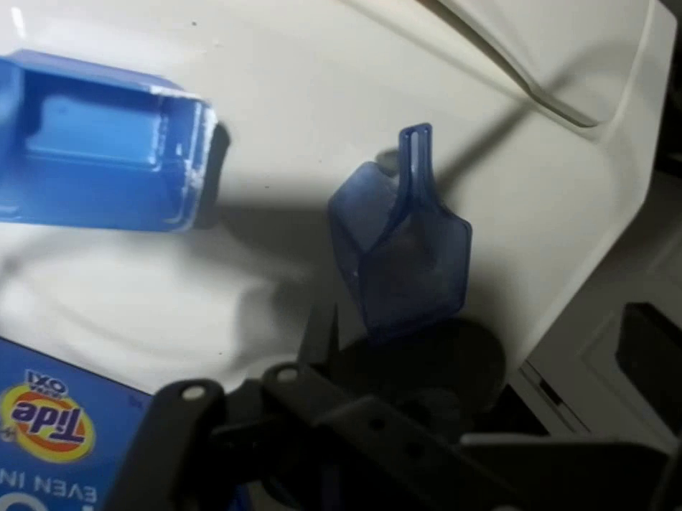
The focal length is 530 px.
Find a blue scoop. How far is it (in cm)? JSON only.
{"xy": [92, 151], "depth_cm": 23.6}
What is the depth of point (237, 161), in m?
0.278
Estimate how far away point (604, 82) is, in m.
0.396
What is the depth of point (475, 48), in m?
0.316
